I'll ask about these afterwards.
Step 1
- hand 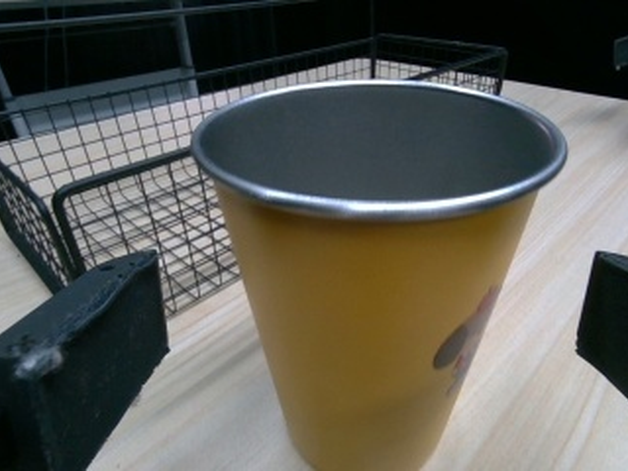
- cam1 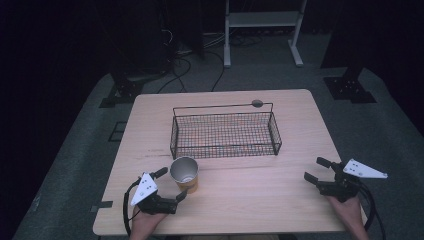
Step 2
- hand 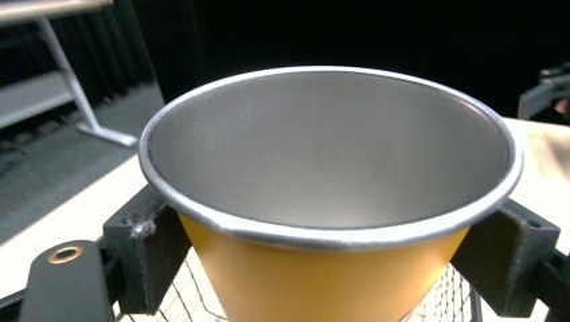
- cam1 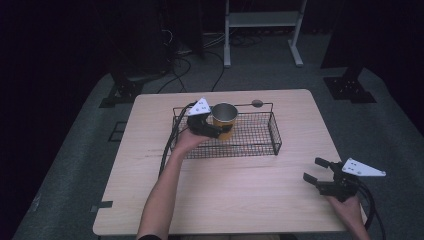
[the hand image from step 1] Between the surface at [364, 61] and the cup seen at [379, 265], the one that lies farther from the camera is the surface at [364, 61].
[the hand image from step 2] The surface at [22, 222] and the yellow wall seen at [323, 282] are 168 cm apart.
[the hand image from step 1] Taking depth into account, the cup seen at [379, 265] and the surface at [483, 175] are 6 cm apart.
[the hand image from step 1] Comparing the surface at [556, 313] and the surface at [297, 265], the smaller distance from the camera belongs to the surface at [297, 265].
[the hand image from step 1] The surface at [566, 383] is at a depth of 17 cm.
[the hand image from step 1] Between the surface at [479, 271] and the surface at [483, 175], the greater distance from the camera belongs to the surface at [483, 175].
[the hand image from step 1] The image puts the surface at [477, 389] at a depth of 17 cm.
